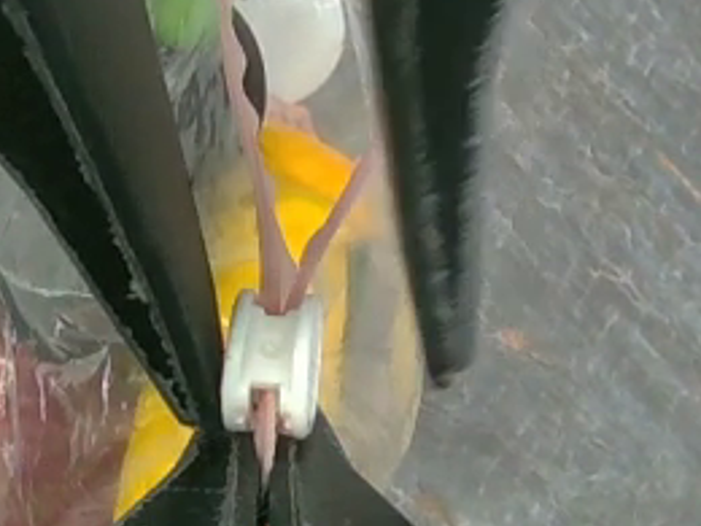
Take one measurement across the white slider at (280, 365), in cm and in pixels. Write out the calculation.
Real span: about 1.1 cm
Opposite edges: (226, 361), (320, 369)
Span in the image = sqrt((320 - 226)^2 + (369 - 361)^2) = 94 px
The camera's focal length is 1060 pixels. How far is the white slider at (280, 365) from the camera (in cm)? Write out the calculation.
Distance from the camera = focal length * real span / span in the image = 1060 * 1.1 / 94 = 12.4 cm
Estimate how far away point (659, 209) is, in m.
0.606
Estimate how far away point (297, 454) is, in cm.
11.5
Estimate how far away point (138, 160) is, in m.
0.099
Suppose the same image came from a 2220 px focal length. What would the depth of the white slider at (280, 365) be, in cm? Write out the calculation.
Distance from the camera = focal length * real span / span in the image = 2220 * 1.1 / 94 = 26.0 cm
